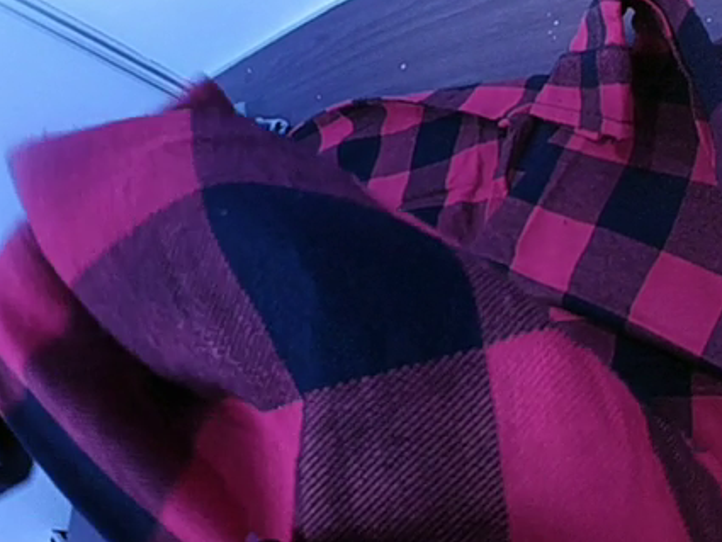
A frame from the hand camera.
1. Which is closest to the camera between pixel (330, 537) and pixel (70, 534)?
Pixel (330, 537)
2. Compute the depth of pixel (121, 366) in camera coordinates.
11.1 centimeters
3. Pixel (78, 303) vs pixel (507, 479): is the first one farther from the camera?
Yes
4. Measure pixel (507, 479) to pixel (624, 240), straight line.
20.3 centimeters
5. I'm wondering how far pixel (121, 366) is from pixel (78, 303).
1.6 centimeters
